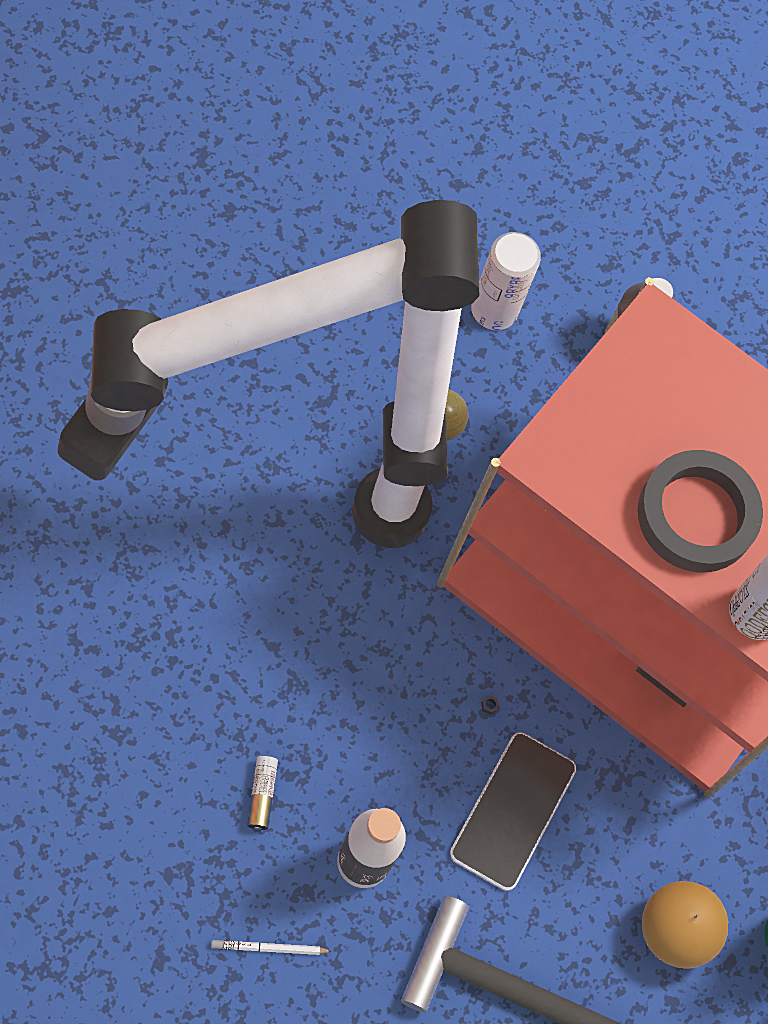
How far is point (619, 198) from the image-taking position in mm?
2369

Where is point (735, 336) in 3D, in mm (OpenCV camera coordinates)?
(393, -196, 2323)

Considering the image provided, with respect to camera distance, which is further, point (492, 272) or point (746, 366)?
point (492, 272)

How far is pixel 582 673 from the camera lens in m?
2.137

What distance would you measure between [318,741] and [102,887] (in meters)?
0.258

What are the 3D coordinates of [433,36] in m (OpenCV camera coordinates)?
(0.058, -0.553, 2.418)

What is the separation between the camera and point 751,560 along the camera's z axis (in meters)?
1.862

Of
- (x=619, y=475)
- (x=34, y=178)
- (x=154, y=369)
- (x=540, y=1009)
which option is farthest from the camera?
(x=34, y=178)

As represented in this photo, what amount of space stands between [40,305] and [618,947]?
0.904 meters

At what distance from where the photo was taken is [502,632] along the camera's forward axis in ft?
7.086

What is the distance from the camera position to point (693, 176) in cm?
239.3

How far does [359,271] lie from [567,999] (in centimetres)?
77.4

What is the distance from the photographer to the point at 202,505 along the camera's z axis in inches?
85.43

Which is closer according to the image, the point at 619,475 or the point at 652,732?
the point at 619,475

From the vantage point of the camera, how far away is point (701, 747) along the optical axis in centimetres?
212.4

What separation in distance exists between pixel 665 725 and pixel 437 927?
320 millimetres

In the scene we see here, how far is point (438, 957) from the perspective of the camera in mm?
2003
